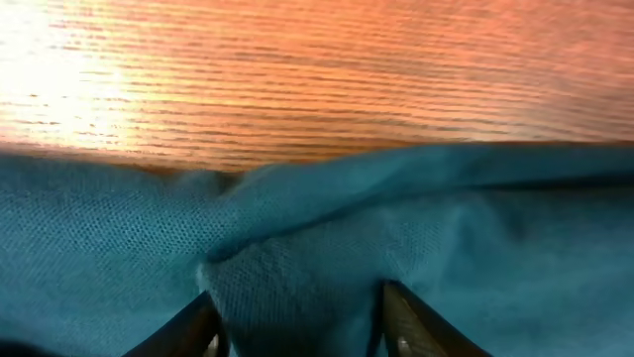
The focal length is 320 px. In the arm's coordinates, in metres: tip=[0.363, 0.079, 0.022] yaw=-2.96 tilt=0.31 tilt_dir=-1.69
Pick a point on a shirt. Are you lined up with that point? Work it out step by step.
Shirt: at (296, 278)
Where the gripper would land: (313, 295)
Gap right in the image ≈ -0.006 m
Gap up in the image ≈ 0.007 m
Image right, in the arm's axes = (cos(yaw), sin(yaw)) = (cos(-2.96), sin(-2.96)) = (-0.984, -0.181)
Image up, in the arm's axes = (-sin(yaw), cos(yaw)) = (0.181, -0.984)
Move = gap right × image right + gap up × image up = -0.006 × (-0.984, -0.181) + 0.007 × (0.181, -0.984) = (0.007, -0.006) m
Goal = tip + move = (0.363, 0.079) + (0.007, -0.006) = (0.370, 0.073) m
Length of the move = √(0.007² + (-0.006)²) = 0.009 m
Lined up (within 0.02 m)? 0.009 < 0.02, so yes
